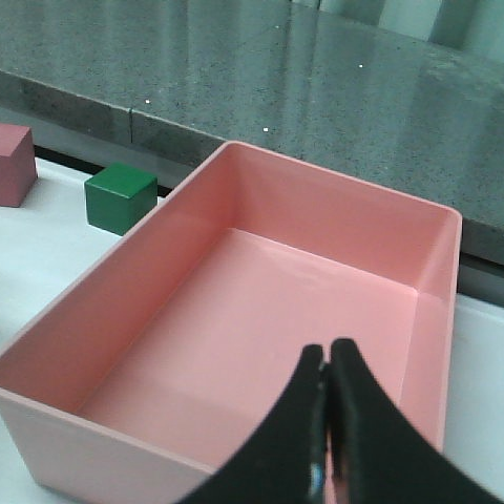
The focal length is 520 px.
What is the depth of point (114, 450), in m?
0.259
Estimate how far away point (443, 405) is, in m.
0.310
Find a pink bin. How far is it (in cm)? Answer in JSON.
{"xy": [138, 382], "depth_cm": 38.4}
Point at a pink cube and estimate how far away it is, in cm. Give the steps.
Location: (15, 170)
Edge pixels: (15, 125), (15, 206)
Size in the image = 206 − 125 = 81 px
Actual size ≈ 8.0 cm
Distance from the camera = focal length × actual size ÷ size in the image = 520 × 8.0 ÷ 81 = 51.4 cm
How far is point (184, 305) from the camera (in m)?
0.454
